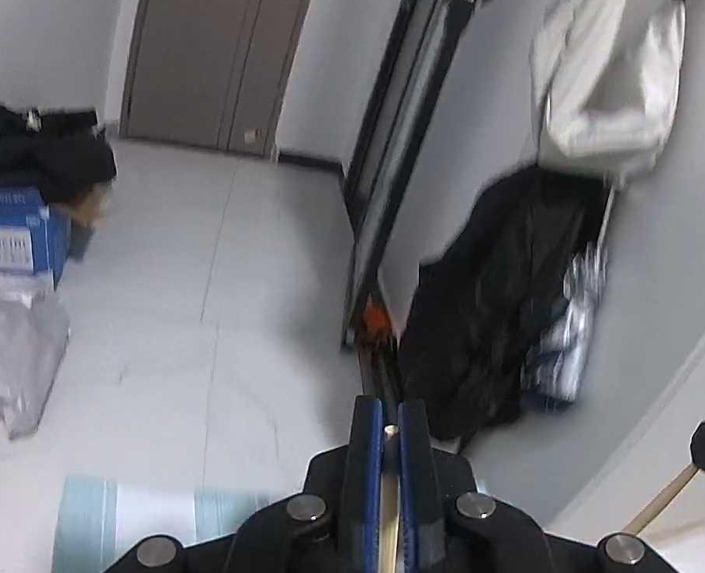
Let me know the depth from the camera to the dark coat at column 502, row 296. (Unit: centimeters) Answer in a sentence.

Looking through the camera, the dark coat at column 502, row 296 is about 57.8 cm away.

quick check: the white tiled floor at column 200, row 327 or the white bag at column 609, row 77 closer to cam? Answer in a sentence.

Out of the white tiled floor at column 200, row 327 and the white bag at column 609, row 77, closest to the camera is the white bag.

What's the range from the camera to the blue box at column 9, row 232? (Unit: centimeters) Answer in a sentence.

The estimated depth of the blue box at column 9, row 232 from the camera is 103.6 cm.

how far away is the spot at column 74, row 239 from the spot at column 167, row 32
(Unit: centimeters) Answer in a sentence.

The spot at column 167, row 32 and the spot at column 74, row 239 are 128.3 cm apart.

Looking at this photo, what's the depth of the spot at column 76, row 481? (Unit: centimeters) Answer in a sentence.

The estimated depth of the spot at column 76, row 481 from the camera is 37.4 cm.

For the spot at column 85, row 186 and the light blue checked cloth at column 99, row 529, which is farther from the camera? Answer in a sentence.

Of the spot at column 85, row 186 and the light blue checked cloth at column 99, row 529, the more distant from the viewpoint is the spot at column 85, row 186.

